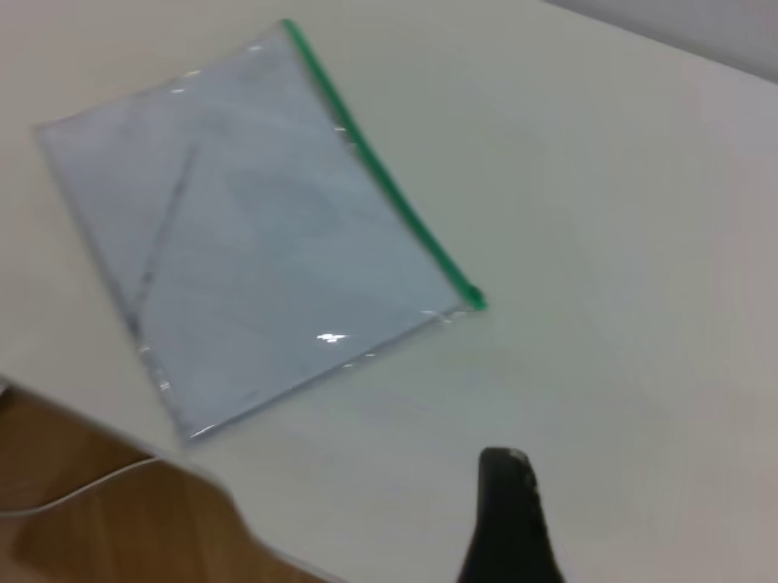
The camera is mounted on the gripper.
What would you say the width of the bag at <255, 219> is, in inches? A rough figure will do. 9 in
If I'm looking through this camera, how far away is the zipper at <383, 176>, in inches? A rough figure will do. 24 in
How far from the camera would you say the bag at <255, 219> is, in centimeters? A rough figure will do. 57 cm
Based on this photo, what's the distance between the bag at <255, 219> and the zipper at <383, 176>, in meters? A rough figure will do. 0.11 m
